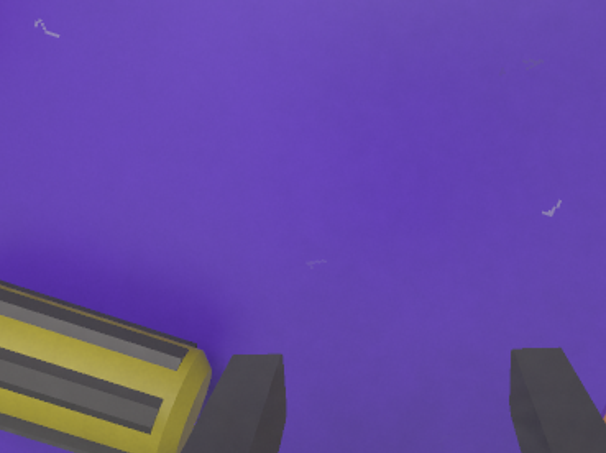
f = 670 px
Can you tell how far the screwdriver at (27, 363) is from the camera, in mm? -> Around 132 millimeters.
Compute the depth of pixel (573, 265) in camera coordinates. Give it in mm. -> Around 135 millimeters.
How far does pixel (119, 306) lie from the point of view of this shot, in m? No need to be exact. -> Around 0.15 meters.
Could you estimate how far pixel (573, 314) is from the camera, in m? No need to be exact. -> Around 0.14 meters.
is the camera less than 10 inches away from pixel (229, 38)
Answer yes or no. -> Yes.
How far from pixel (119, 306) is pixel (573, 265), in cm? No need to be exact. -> Around 10 centimeters.
